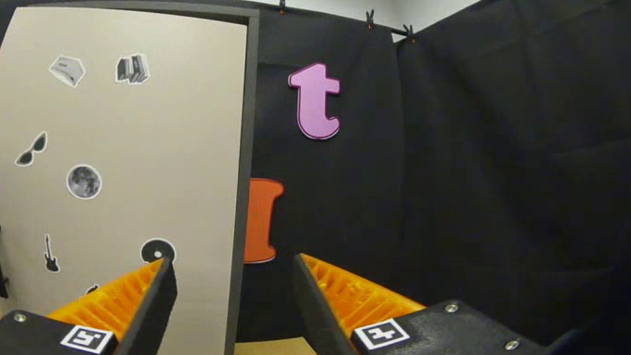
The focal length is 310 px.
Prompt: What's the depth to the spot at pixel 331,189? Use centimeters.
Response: 97.4 cm

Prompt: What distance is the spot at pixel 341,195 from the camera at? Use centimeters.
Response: 99.6 cm

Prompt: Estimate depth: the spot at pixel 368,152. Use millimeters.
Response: 1046 mm

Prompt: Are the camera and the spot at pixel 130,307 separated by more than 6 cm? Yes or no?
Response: Yes

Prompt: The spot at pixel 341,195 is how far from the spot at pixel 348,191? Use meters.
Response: 0.032 m

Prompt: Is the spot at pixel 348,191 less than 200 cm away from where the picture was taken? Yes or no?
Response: Yes

